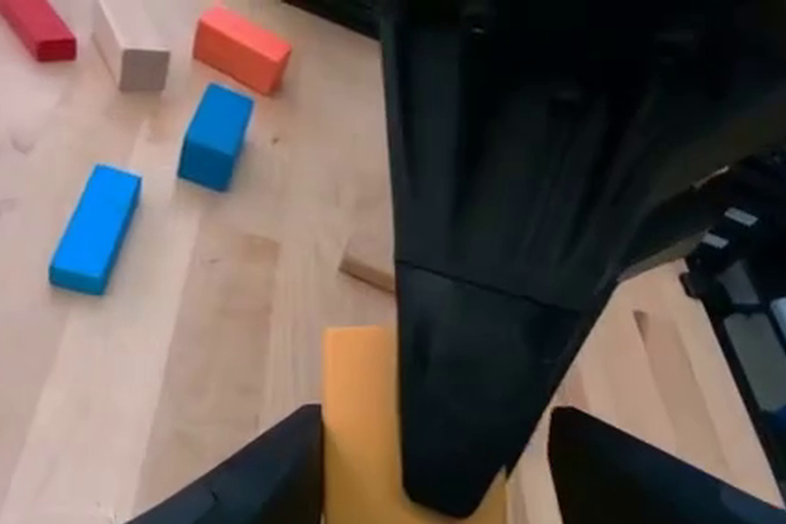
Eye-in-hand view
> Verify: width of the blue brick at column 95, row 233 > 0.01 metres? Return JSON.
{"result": true}
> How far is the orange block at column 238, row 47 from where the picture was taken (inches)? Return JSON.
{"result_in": 16.2}
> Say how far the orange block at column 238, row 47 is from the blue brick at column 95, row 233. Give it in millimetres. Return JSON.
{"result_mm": 195}
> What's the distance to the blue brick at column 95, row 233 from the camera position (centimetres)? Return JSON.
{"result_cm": 29.5}
